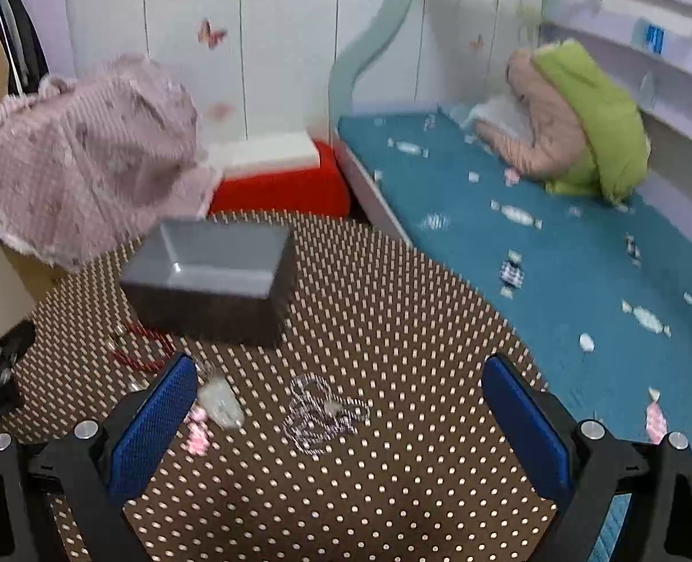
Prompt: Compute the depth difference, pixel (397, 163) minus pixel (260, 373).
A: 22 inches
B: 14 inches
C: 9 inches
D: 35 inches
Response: D

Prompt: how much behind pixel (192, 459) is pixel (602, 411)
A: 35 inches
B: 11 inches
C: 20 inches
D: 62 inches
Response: B

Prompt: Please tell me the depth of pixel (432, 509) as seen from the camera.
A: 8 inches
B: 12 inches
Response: A

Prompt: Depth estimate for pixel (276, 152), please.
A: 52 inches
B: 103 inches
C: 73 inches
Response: A

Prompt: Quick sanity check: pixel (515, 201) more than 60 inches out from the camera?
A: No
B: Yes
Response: A

